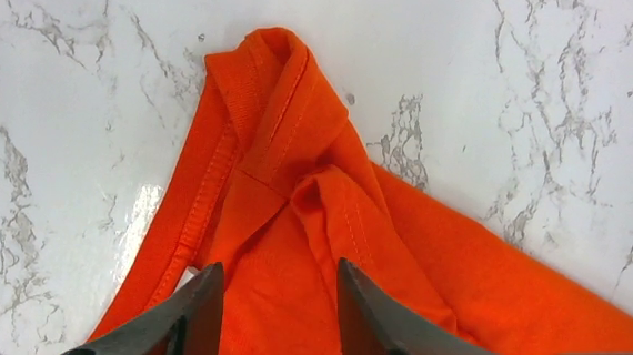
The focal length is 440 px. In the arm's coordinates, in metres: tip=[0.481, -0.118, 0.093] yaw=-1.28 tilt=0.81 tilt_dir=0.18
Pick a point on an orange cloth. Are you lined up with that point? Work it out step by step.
Orange cloth: pixel (275, 194)
Spot straight below the gripper: (265, 246)
Gap right in the picture ≈ 0.005 m
Gap up in the picture ≈ 0.026 m
Picture right, in the arm's axes = (cos(yaw), sin(yaw)) = (cos(-1.28), sin(-1.28)) = (0.287, -0.958)
Picture up, in the arm's axes = (-sin(yaw), cos(yaw)) = (0.958, 0.287)
Move = gap right × picture right + gap up × picture up = 0.005 × (0.287, -0.958) + 0.026 × (0.958, 0.287) = (0.026, 0.003) m
New position = tip + move = (0.481, -0.118) + (0.026, 0.003) = (0.507, -0.115) m
Distance to move = √(0.026² + 0.003²) = 0.026 m
Lined up (within 0.02 m)? 0.026 ≥ 0.02, so no
